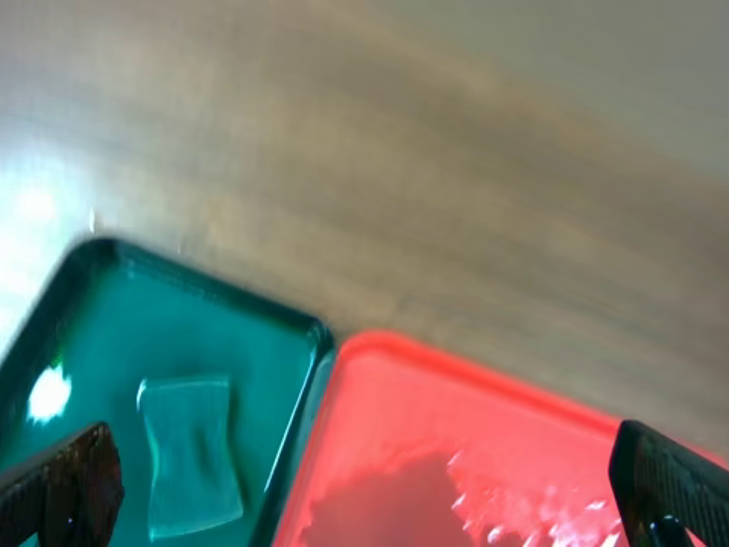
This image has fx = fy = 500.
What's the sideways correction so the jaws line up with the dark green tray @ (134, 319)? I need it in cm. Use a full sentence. The lateral move that lines the hand up with the dark green tray @ (134, 319) is 16.2 cm left.
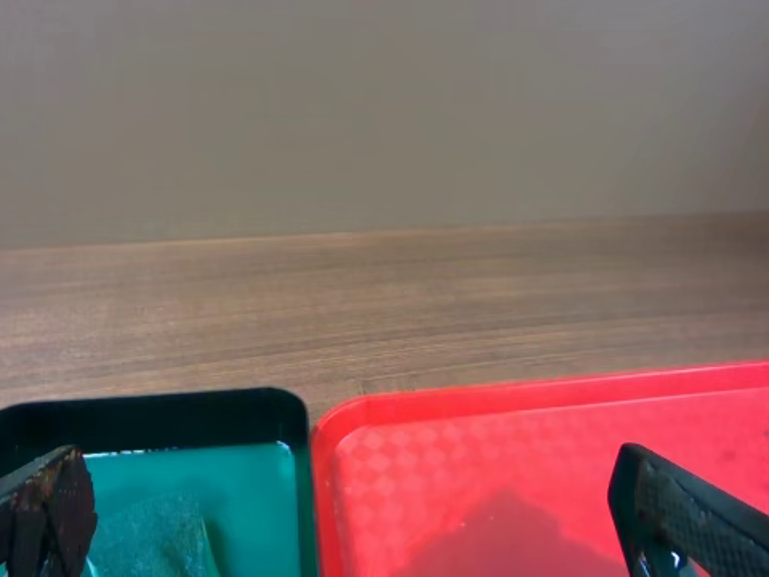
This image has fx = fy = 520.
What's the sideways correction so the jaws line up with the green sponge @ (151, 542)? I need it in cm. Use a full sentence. The lateral move that lines the hand up with the green sponge @ (151, 542) is 10.2 cm left.
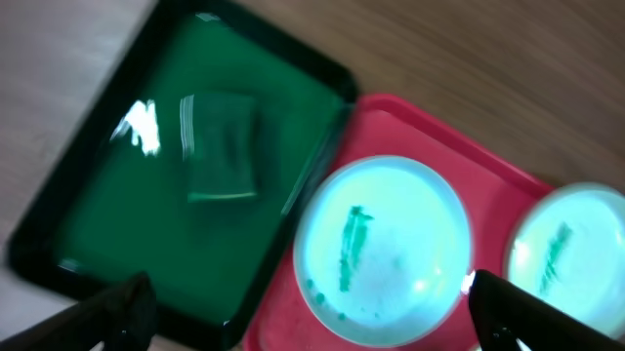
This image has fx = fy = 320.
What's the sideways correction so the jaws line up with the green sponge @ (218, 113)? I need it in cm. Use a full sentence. The lateral move that lines the hand up with the green sponge @ (218, 113) is 8.2 cm left.
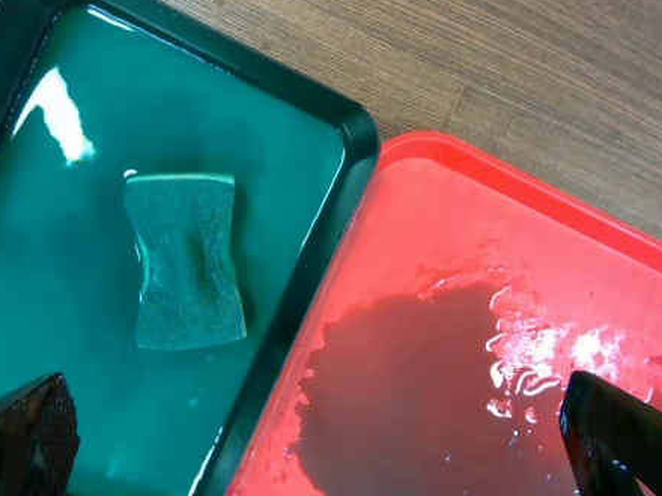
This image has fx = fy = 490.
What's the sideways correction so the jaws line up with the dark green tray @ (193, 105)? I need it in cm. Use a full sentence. The lateral move that lines the hand up with the dark green tray @ (193, 105) is 6.9 cm left.
